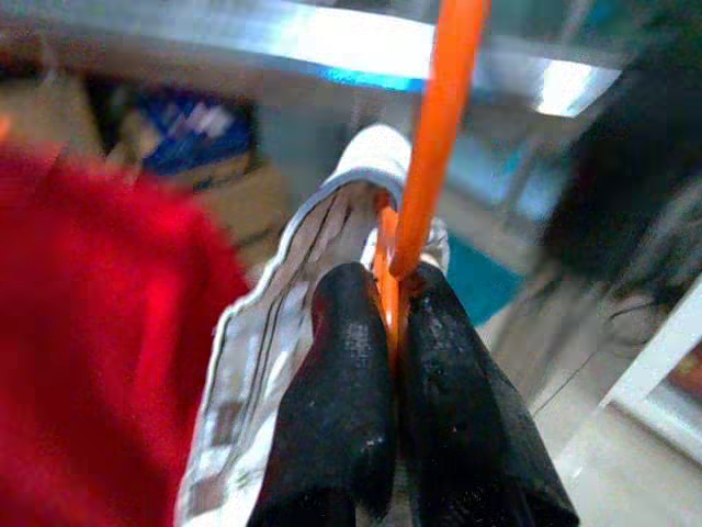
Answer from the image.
Looking through the camera, the point at (133,201) is about 11.3 in away.
The camera is separated from the point at (630,416) by 39.5 in.
Comparing the point at (354,336) with the point at (177,326), the nearer to the camera is the point at (354,336).
The estimated depth of the point at (649,370) from the camera is 36.3 in.
Between the point at (354,309) and the point at (199,158), the one more in the foreground is the point at (354,309).
